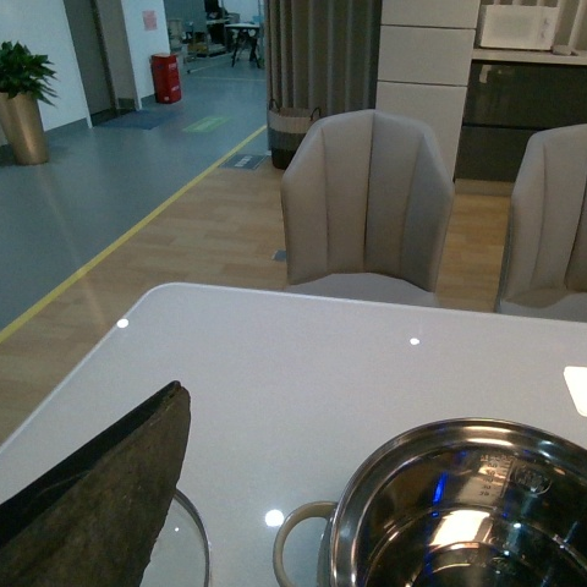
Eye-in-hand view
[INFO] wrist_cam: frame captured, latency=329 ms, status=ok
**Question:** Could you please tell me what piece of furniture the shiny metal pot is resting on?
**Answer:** A glossy white table

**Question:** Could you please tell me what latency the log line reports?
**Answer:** 329 ms

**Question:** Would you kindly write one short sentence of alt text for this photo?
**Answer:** A shiny metal pot sits on a white table with upholstered chairs behind it in an indoor space.

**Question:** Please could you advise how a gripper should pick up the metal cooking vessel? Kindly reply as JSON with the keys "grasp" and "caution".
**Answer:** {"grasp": "Hold it by the loop handle on its side and keep it level", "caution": "Avoid scraping the polished metal or knocking the clear round item nearby"}

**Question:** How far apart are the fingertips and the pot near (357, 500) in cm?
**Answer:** The pot near (357, 500) is 26.8 centimetres away.

